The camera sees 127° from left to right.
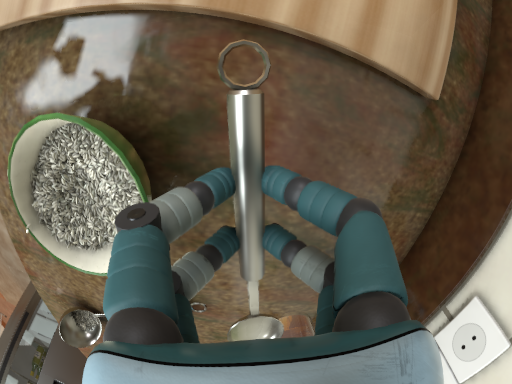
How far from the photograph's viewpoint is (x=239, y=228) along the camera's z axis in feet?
0.402

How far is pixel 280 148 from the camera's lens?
19.1 cm

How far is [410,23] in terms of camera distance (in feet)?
0.412

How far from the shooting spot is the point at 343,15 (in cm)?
12.4

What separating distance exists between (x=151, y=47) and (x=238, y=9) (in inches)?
2.81

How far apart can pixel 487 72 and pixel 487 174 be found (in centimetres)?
13.6

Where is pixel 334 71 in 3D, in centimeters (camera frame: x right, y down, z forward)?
(6.4, -9.9, 16.3)

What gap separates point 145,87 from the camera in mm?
152

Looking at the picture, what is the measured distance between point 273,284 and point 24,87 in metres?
0.361

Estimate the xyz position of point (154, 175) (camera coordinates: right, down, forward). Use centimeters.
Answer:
(-8.9, -1.4, 18.8)

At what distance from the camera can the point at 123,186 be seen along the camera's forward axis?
0.514 feet

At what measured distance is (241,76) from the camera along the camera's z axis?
0.522ft

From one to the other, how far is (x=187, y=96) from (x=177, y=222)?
0.119 meters

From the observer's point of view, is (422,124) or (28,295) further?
(28,295)

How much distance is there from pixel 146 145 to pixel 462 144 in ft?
1.195

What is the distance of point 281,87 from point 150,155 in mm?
121

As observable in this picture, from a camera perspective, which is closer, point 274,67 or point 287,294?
point 274,67

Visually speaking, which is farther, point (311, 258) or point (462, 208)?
point (462, 208)

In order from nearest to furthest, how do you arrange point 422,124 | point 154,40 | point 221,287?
point 154,40, point 422,124, point 221,287

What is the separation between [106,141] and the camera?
111mm

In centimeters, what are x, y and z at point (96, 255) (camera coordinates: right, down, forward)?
(-14.6, 5.8, 17.0)

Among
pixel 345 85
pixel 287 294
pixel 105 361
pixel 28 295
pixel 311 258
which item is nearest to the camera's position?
pixel 105 361

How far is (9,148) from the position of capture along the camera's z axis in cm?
14.5
